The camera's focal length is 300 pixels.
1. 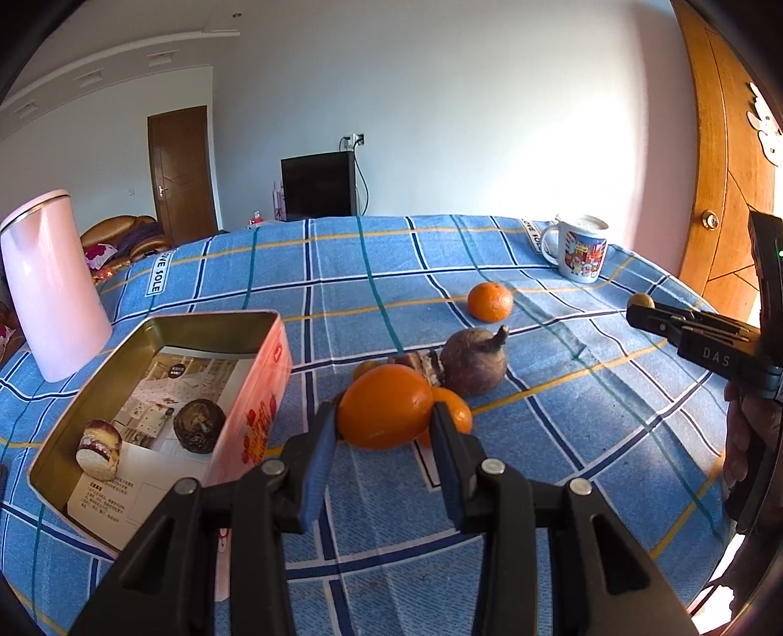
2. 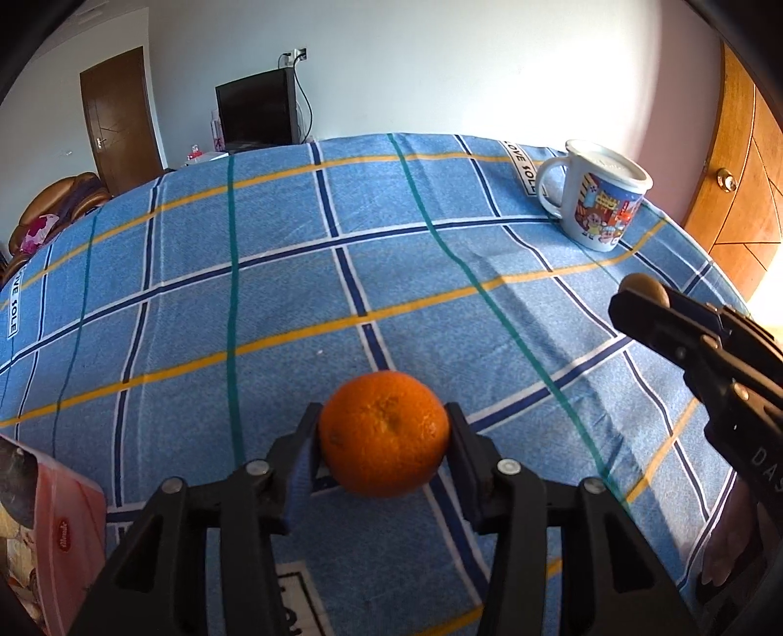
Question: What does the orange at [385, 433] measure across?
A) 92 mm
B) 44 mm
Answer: B

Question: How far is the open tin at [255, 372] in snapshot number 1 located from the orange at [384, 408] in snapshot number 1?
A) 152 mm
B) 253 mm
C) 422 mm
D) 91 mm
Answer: D

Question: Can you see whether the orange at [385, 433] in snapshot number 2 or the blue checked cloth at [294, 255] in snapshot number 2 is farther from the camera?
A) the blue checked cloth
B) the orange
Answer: A

